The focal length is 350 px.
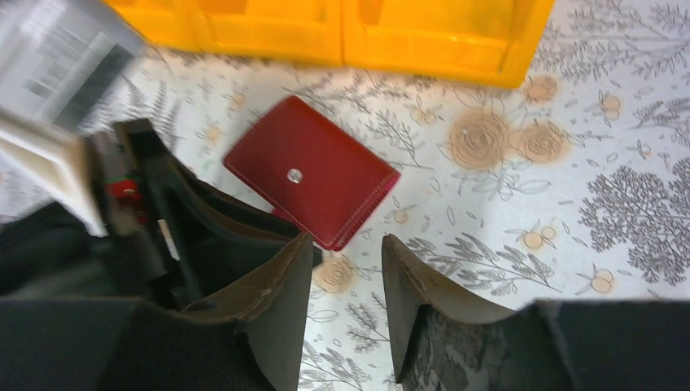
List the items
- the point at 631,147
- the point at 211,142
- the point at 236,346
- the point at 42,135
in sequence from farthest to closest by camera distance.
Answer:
1. the point at 211,142
2. the point at 631,147
3. the point at 42,135
4. the point at 236,346

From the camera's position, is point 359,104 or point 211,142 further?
point 211,142

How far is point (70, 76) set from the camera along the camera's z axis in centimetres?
10.2

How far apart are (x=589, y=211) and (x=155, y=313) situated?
0.26 meters

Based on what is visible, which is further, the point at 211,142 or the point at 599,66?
the point at 211,142

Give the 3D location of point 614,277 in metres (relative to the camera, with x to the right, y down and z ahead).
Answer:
(0.168, 0.049, 0.220)

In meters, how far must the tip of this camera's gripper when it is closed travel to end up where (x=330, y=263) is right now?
0.12

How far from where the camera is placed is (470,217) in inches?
9.61

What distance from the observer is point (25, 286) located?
0.13 m

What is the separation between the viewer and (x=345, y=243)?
0.23 m

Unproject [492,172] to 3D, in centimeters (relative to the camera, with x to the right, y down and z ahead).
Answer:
(10.1, -1.9, 24.5)

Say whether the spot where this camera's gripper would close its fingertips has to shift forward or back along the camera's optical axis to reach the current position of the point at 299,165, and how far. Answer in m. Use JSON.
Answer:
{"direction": "forward", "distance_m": 0.093}

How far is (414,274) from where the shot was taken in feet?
0.32

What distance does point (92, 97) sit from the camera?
0.11 meters

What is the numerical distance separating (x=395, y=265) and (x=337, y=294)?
0.518 feet

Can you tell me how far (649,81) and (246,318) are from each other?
0.966ft

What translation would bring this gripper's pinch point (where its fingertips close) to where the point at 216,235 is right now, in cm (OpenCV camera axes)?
(-5.6, -0.3, 0.2)

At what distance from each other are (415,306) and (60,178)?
0.12 meters

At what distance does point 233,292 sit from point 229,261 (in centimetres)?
8.4

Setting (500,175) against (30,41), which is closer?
(30,41)

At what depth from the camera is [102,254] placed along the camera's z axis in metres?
0.12

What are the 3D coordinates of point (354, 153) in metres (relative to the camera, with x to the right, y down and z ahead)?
(0.004, -0.032, 0.243)

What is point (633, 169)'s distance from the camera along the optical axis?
0.23 m

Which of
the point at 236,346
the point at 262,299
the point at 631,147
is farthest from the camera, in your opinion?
the point at 631,147

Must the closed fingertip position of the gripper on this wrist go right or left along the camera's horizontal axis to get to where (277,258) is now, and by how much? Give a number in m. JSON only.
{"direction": "left", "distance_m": 0.022}

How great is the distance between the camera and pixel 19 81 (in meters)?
0.10

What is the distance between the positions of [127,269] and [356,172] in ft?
0.48
